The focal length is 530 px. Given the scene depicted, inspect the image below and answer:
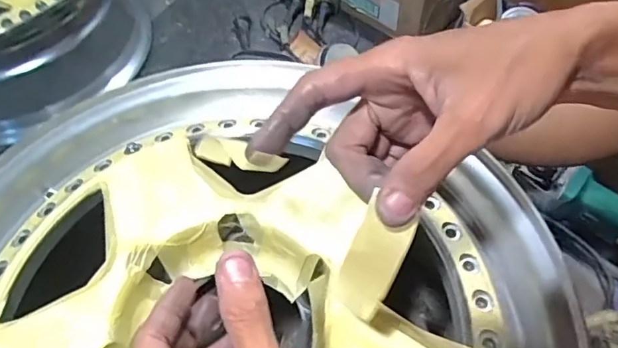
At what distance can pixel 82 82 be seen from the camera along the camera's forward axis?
3.476ft

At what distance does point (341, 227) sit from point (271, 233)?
0.054 m

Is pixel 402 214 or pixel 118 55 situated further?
pixel 118 55

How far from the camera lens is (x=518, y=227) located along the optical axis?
1.281ft

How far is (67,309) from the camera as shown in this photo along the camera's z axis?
0.353 m

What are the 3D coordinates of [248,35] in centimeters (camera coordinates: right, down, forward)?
(-11.9, -27.3, 103.7)

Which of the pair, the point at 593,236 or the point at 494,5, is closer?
the point at 593,236

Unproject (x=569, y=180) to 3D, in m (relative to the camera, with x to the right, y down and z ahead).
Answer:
(0.356, 0.009, 0.720)

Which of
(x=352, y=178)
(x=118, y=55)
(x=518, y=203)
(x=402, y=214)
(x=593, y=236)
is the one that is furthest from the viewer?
(x=118, y=55)

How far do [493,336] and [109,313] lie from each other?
0.860 ft

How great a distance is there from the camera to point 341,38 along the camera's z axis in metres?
1.023

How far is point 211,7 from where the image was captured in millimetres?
1105

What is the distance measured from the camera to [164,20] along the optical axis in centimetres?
108.7

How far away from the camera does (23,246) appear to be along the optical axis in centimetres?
40.6

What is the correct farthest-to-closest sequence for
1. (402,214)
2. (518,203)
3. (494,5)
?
1. (494,5)
2. (518,203)
3. (402,214)

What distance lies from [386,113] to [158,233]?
7.98 inches

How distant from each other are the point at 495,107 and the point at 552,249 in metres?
0.168

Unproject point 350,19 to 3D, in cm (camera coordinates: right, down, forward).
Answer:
(8.5, -31.7, 108.2)

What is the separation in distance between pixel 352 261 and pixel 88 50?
95.7 centimetres

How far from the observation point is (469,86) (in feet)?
0.825

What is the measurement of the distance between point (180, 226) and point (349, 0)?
2.550 feet

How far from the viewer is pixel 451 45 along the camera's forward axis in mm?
260
